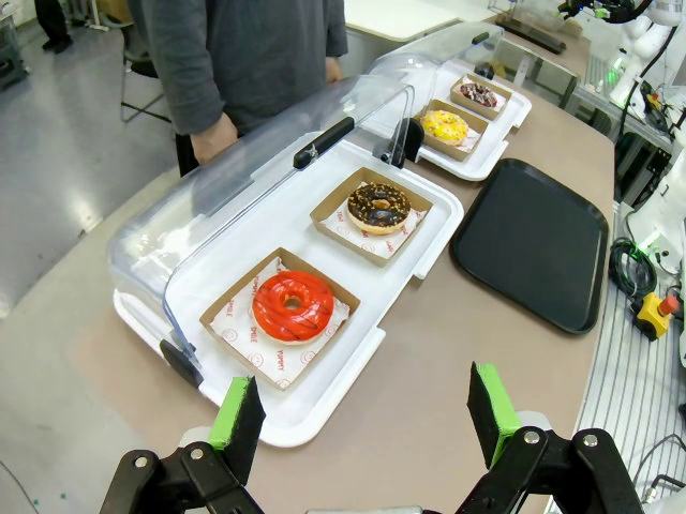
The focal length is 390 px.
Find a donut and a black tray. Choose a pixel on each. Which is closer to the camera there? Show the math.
Donut: pixel (294, 300), depth ≈ 45.0 cm
Black tray: pixel (530, 238), depth ≈ 60.7 cm
Compare the depths: 45.0 < 60.7
Closer: donut
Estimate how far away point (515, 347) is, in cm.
48.0
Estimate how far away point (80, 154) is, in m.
1.895
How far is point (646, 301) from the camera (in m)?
0.682
